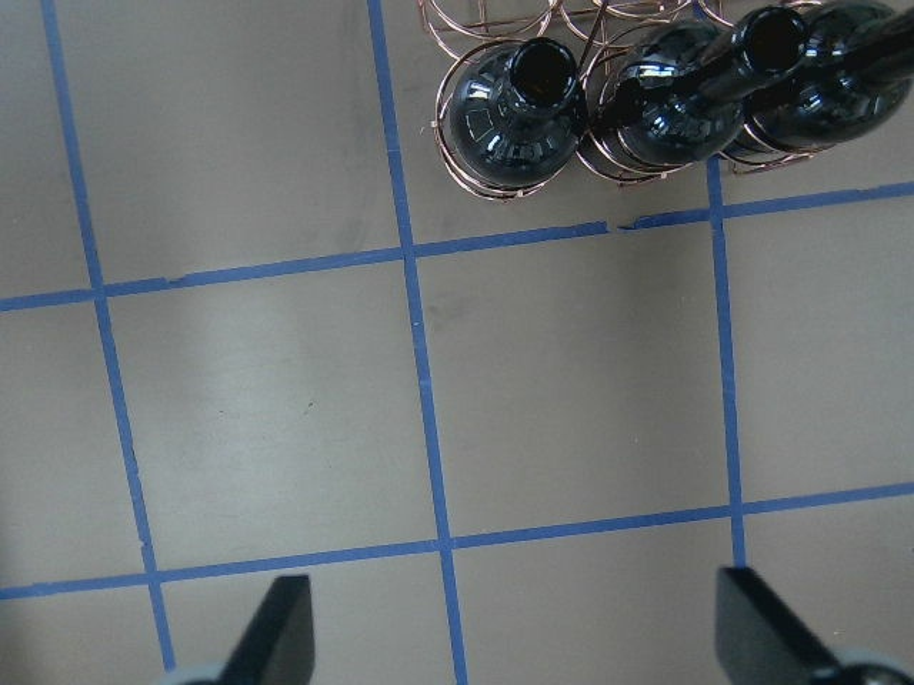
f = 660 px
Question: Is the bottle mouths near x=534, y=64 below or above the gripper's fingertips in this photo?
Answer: above

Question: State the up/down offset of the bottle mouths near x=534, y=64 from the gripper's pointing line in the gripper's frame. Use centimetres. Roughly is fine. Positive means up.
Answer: 17

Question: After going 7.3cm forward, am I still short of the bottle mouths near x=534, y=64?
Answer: yes

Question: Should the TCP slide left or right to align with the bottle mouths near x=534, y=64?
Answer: right

